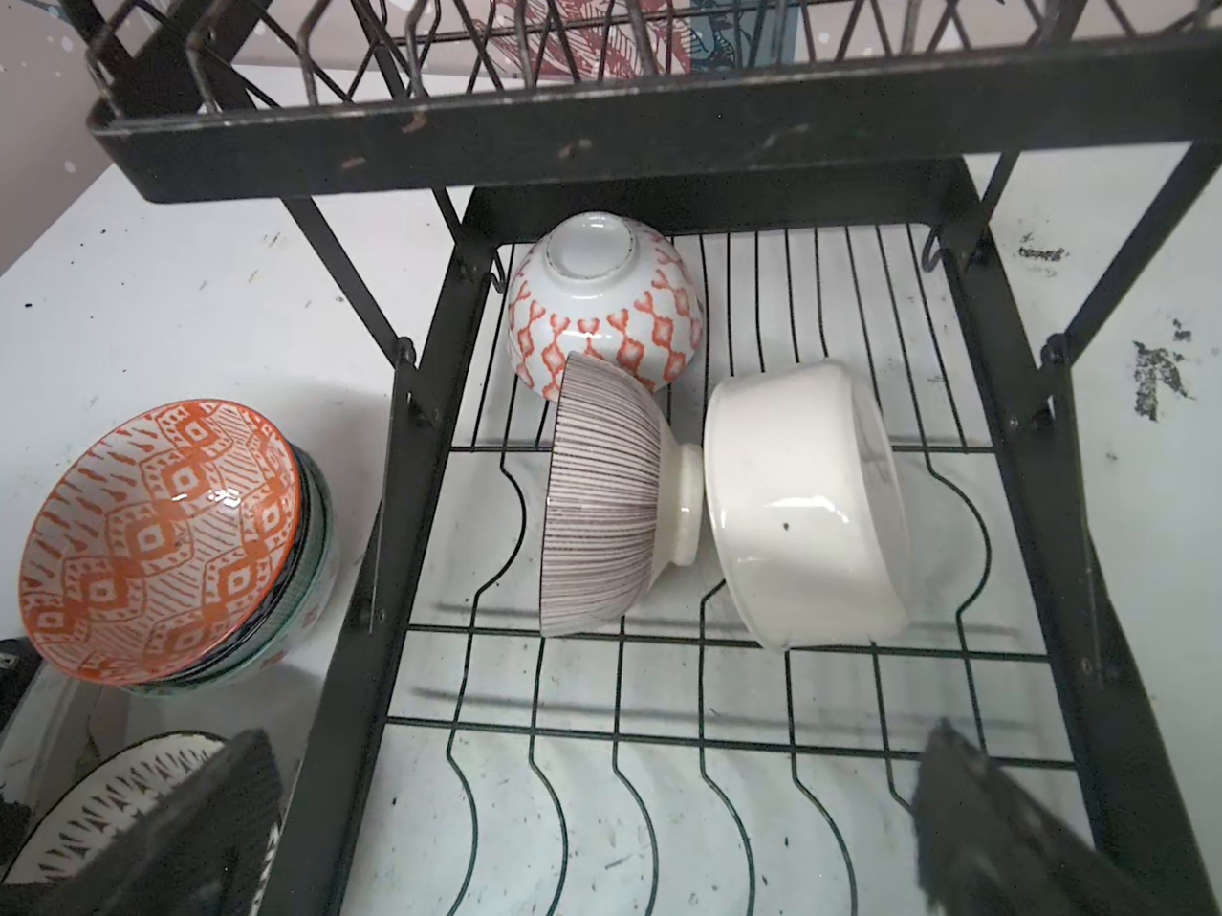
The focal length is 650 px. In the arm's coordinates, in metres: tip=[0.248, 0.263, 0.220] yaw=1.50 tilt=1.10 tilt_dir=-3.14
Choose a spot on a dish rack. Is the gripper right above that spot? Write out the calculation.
Dish rack: at (730, 849)
Where the gripper would land: (662, 844)
Error right in the image ≈ 0.026 m
Error up in the image ≈ -0.001 m
Image right, in the arm's axes = (cos(yaw), sin(yaw)) = (cos(1.50), sin(1.50)) = (0.071, 0.997)
Image up, in the arm's axes = (-sin(yaw), cos(yaw)) = (-0.997, 0.071)
Move = error right × image right + error up × image up = 0.026 × (0.071, 0.997) + (-0.001) × (-0.997, 0.071) = (0.003, 0.026) m
New position = tip + move = (0.248, 0.263) + (0.003, 0.026) = (0.251, 0.289) m
Distance to move = √(0.003² + 0.026²) = 0.026 m
Lined up (within 0.02 m)? 0.026 ≥ 0.02, so no
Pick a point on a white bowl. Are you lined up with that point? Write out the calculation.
White bowl: at (806, 511)
Where the gripper would land: (662, 844)
Error right in the image ≈ 0.060 m
Error up in the image ≈ 0.084 m
Image right, in the arm's axes = (cos(yaw), sin(yaw)) = (cos(1.50), sin(1.50)) = (0.071, 0.997)
Image up, in the arm's axes = (-sin(yaw), cos(yaw)) = (-0.997, 0.071)
Move = error right × image right + error up × image up = 0.060 × (0.071, 0.997) + 0.084 × (-0.997, 0.071) = (-0.079, 0.066) m
New position = tip + move = (0.248, 0.263) + (-0.079, 0.066) = (0.169, 0.329) m
Distance to move = √((-0.079)² + 0.066²) = 0.103 m
Lined up (within 0.02 m)? 0.103 ≥ 0.02, so no
